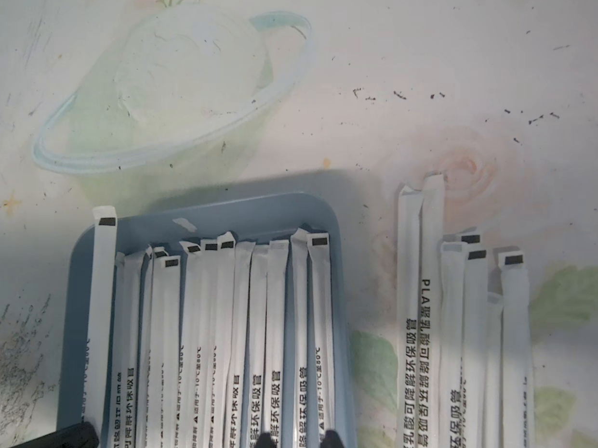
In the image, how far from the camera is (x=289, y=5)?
0.968 feet

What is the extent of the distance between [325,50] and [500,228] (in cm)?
18.0

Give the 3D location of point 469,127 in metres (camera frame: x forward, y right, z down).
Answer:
(0.232, 0.115, -0.060)

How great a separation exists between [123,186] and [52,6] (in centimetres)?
24.2

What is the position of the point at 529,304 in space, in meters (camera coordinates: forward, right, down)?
(0.193, 0.135, 0.045)

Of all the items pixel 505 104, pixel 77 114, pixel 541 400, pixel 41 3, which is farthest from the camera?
pixel 41 3

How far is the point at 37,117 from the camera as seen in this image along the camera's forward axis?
32.9cm

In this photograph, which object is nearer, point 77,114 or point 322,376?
point 322,376

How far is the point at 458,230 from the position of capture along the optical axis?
213mm

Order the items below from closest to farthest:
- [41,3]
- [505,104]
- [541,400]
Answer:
[541,400], [505,104], [41,3]

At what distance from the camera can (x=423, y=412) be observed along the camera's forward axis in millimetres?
186

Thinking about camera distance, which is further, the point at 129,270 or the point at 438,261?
the point at 129,270

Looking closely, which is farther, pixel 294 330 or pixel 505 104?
pixel 505 104

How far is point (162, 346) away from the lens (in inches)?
8.77

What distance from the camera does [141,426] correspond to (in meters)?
0.206

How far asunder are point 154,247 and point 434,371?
21.1cm

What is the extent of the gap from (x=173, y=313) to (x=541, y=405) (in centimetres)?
23.3

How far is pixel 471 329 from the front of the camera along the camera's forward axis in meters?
0.195

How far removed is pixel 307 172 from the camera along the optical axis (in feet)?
0.811

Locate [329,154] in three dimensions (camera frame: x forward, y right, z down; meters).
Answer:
(0.248, 0.022, -0.047)

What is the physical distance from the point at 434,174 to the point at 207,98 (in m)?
0.194

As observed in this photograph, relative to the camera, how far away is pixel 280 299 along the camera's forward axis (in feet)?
0.706

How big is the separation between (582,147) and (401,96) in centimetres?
11.5
